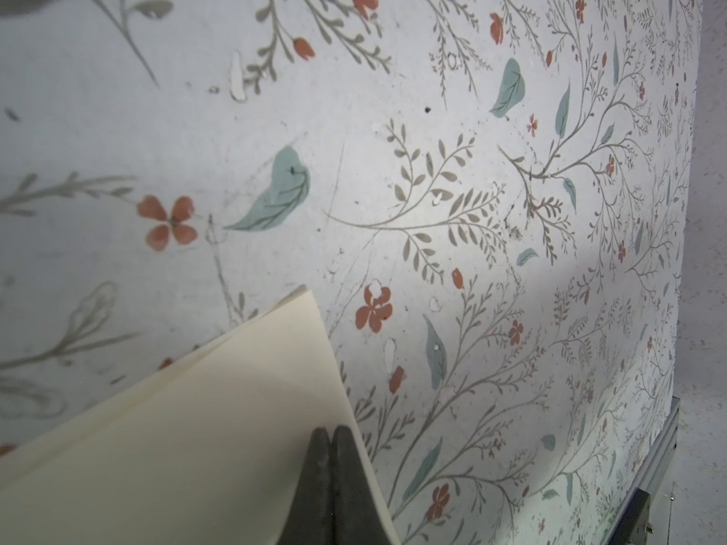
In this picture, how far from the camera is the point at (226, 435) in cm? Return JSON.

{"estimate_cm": 7.8}

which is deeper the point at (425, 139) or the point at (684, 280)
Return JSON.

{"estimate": "point at (684, 280)"}

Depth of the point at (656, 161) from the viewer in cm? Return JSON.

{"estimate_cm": 33.3}

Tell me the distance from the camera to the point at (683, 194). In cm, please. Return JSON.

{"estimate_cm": 41.8}

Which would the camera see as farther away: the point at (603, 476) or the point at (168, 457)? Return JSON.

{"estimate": "point at (603, 476)"}

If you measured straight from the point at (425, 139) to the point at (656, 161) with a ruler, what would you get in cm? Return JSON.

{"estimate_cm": 34.2}

